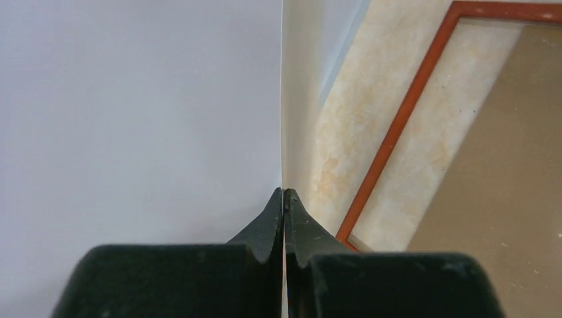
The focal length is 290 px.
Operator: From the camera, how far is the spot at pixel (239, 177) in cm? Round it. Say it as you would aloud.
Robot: Fifty-eight centimetres
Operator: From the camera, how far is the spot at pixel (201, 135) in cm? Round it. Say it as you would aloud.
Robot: Forty-eight centimetres
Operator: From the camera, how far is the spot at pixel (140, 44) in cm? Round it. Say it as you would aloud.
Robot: Thirty-seven centimetres
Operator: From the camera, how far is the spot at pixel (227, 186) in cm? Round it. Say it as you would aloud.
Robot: Fifty-seven centimetres
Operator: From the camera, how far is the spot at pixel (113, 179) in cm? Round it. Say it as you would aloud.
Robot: Forty-three centimetres
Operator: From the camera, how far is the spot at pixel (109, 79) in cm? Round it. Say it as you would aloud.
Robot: Thirty-seven centimetres
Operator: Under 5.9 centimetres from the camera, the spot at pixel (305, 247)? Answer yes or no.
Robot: No
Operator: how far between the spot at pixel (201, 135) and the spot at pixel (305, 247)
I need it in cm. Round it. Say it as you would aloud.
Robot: Forty-four centimetres
